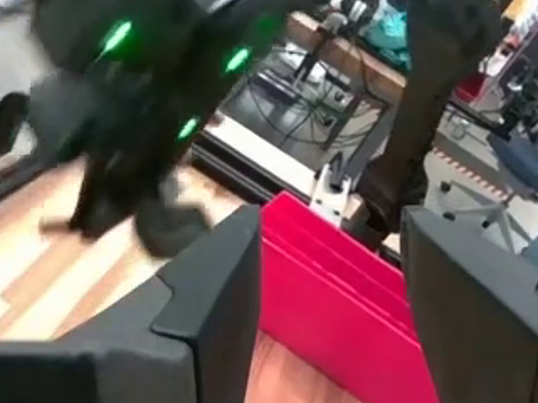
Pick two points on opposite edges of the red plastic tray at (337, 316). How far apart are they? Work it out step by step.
Actual size ≈ 13.1 cm
Edge pixels: (318, 368), (391, 267)
Apparent size = sqrt((391 - 318)^2 + (368 - 267)^2) = 125 px
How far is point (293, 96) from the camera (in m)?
2.98
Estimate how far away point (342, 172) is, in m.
0.90
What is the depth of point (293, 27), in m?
1.74
